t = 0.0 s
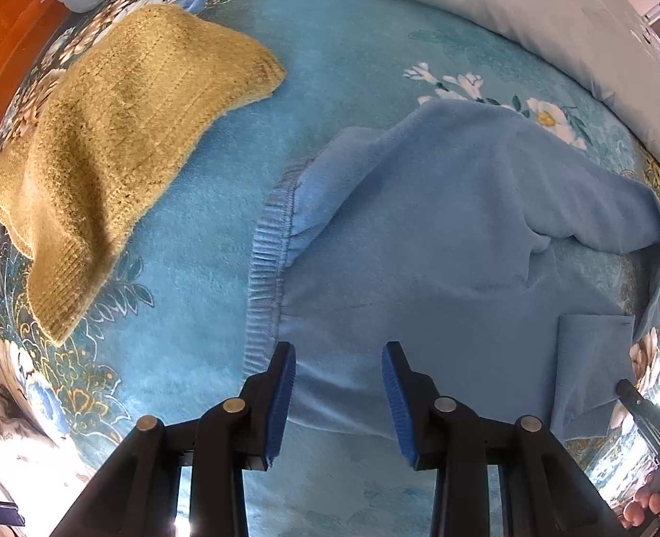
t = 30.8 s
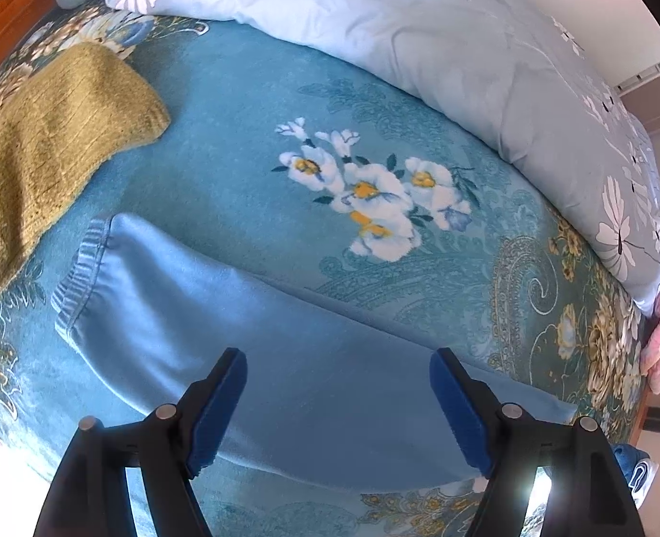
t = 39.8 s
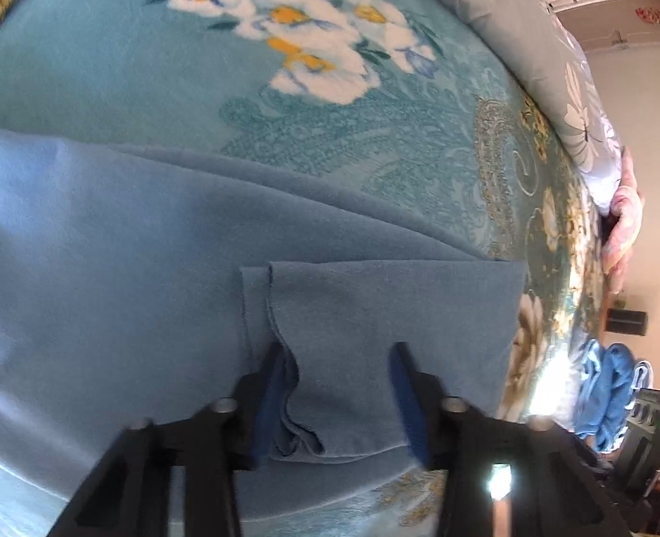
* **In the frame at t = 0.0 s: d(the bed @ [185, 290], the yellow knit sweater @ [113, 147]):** 14 cm
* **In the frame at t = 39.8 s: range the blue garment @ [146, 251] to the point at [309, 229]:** 7 cm
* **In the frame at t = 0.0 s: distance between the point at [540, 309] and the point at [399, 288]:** 15 cm
